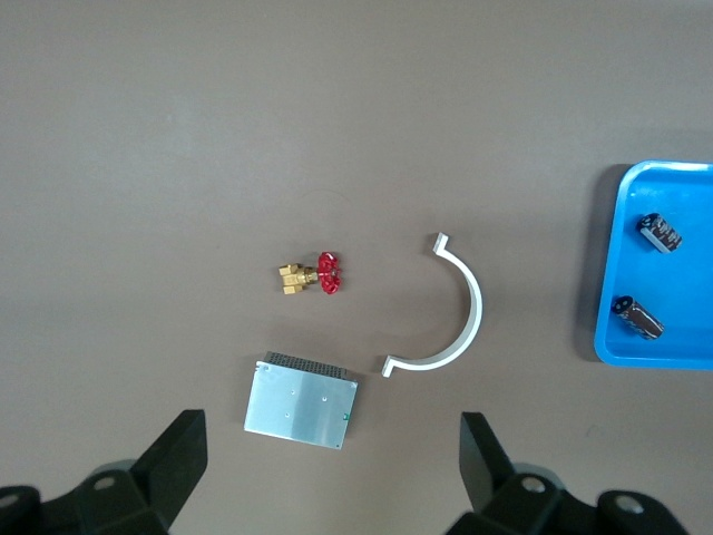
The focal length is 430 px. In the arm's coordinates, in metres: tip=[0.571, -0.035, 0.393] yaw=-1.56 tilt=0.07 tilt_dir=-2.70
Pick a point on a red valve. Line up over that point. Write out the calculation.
Red valve: at (328, 270)
Spot straight below the gripper: (343, 274)
Offset right in the picture ≈ -0.018 m
Offset up in the picture ≈ 0.012 m
Picture right, in the arm's axes = (cos(yaw), sin(yaw)) = (cos(-1.56), sin(-1.56)) = (0.011, -1.000)
Picture up, in the arm's axes = (-sin(yaw), cos(yaw)) = (1.000, 0.011)
Move = offset right × picture right + offset up × picture up = -0.018 × (0.011, -1.000) + 0.012 × (1.000, 0.011) = (0.012, 0.018) m
New position = tip + move = (0.571, -0.035) + (0.012, 0.018) = (0.583, -0.017) m
Length of the move = √(0.012² + 0.018²) = 0.022 m
Lined up to begin with (within 0.02 m)? 0.022 ≥ 0.02, so no
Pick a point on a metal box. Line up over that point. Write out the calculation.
Metal box: at (301, 398)
Spot straight below the gripper: (343, 274)
Offset right in the picture ≈ -0.058 m
Offset up in the picture ≈ -0.153 m
Picture right, in the arm's axes = (cos(yaw), sin(yaw)) = (cos(-1.56), sin(-1.56)) = (0.011, -1.000)
Picture up, in the arm's axes = (-sin(yaw), cos(yaw)) = (1.000, 0.011)
Move = offset right × picture right + offset up × picture up = -0.058 × (0.011, -1.000) + (-0.153) × (1.000, 0.011) = (-0.154, 0.056) m
New position = tip + move = (0.571, -0.035) + (-0.154, 0.056) = (0.417, 0.021) m
Length of the move = √((-0.154)² + 0.056²) = 0.164 m
Lined up to begin with (within 0.02 m)? 0.164 ≥ 0.02, so no
